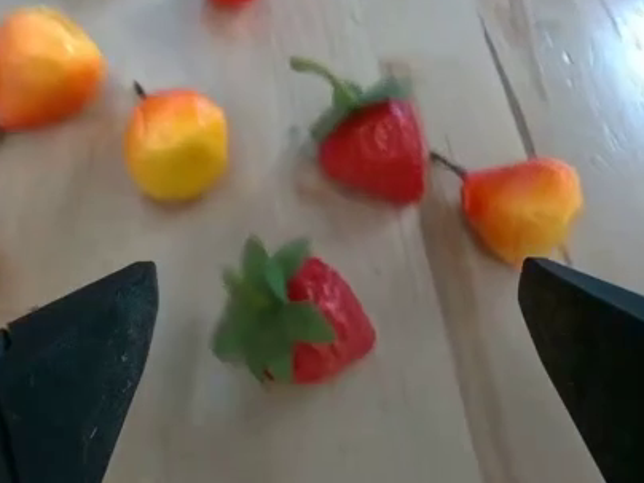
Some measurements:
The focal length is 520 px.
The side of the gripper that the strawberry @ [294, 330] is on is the left.
